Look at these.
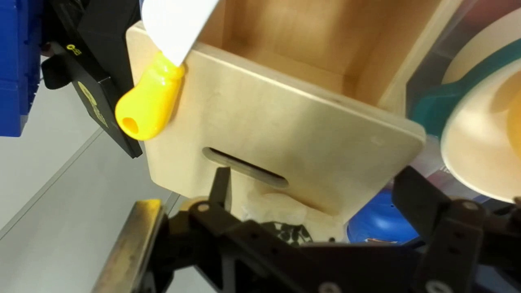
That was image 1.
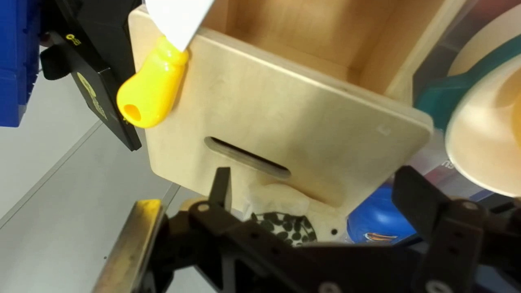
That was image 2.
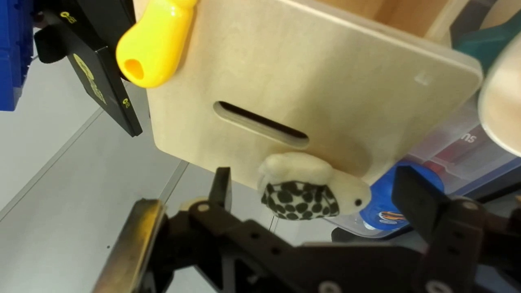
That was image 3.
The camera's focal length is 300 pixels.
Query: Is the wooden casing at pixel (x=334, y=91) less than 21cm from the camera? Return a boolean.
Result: true
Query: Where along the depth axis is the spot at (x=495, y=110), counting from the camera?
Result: The depth at the spot at (x=495, y=110) is 17.9cm.
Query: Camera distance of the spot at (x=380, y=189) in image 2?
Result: In camera coordinates, the spot at (x=380, y=189) in image 2 has a depth of 31.8cm.
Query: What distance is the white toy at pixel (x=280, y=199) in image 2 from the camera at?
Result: Looking through the camera, the white toy at pixel (x=280, y=199) in image 2 is about 17.3cm away.
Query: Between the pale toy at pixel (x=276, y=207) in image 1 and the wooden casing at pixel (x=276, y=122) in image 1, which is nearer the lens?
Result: Looking at the wooden casing at pixel (x=276, y=122) in image 1 and the pale toy at pixel (x=276, y=207) in image 1, what sits nearer the lens is the wooden casing.
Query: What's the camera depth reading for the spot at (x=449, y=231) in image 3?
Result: The estimated depth of the spot at (x=449, y=231) in image 3 from the camera is 8.9cm.
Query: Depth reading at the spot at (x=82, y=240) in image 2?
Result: The camera sees the spot at (x=82, y=240) in image 2 at a depth of 108.6cm.
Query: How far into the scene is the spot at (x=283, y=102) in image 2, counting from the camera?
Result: The camera is separated from the spot at (x=283, y=102) in image 2 by 14.3cm.
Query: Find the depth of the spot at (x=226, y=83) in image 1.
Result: In camera coordinates, the spot at (x=226, y=83) in image 1 has a depth of 14.3cm.
